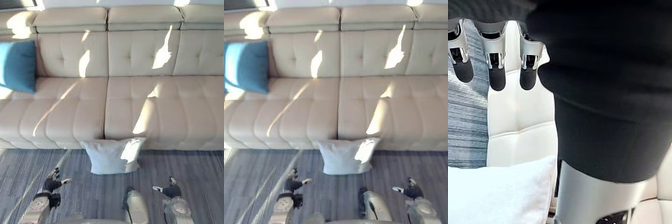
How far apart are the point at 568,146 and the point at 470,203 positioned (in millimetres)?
458

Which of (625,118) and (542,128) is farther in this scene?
(542,128)

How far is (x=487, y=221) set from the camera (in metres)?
0.400

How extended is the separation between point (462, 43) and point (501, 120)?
1.825 ft

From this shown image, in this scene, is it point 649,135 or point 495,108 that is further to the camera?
point 495,108

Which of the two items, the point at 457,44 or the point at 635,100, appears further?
the point at 457,44

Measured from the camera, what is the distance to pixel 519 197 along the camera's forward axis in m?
0.394

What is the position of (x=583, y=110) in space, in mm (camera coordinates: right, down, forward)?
(6, 0, 57)

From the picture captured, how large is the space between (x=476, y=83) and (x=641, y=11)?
0.692m

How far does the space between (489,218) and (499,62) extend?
36.1cm

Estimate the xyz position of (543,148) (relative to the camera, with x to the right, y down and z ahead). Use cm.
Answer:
(-4.5, 9.7, 54.0)

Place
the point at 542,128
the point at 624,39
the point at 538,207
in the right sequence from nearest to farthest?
the point at 624,39, the point at 538,207, the point at 542,128

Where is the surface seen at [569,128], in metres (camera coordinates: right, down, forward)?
(0.003, 0.005, 0.061)

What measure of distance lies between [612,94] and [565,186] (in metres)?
0.034

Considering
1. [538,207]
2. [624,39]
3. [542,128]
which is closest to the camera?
[624,39]

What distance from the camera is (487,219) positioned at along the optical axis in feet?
1.317

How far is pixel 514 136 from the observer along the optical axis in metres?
0.628

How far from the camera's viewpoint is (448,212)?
0.443 meters

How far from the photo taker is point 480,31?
12.7 centimetres

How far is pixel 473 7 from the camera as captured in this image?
0.073 meters

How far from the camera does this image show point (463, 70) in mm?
153

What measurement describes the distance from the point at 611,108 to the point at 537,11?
3.4cm

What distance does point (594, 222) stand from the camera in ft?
0.214
